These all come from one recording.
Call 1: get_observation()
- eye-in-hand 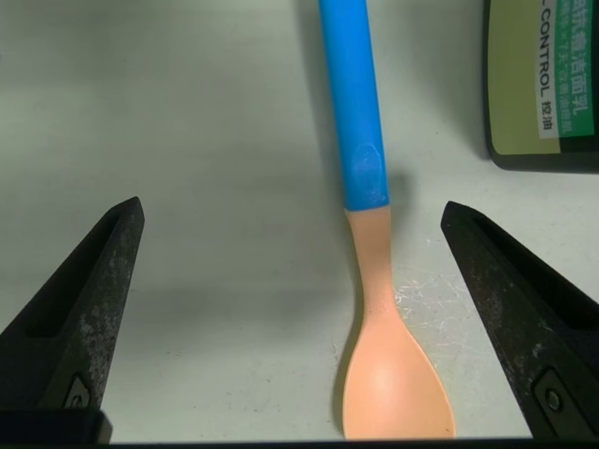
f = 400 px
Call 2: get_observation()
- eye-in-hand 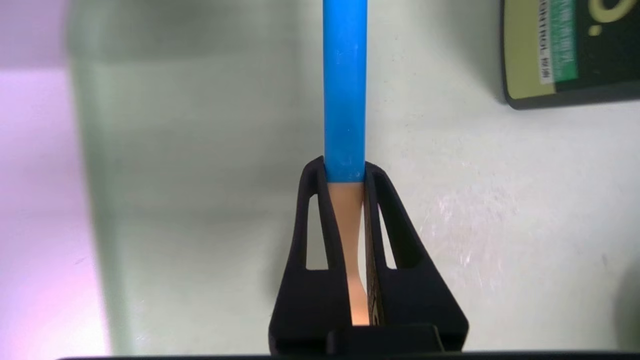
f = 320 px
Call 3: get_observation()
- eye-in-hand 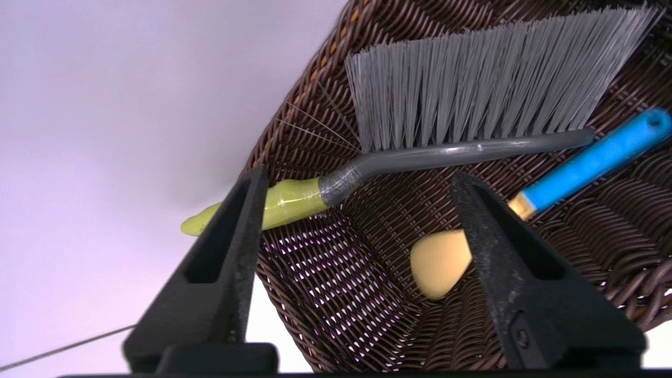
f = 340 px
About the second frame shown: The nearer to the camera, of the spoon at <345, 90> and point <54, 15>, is the spoon at <345, 90>.
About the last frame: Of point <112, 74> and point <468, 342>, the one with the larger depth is point <468, 342>.
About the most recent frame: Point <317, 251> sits 28 centimeters from the camera.
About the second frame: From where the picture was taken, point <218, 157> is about 17 centimeters away.
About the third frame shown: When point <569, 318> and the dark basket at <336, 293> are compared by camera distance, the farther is the dark basket at <336, 293>.
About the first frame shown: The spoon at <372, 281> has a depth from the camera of 15 centimeters.
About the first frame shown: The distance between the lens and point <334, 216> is 15 centimeters.
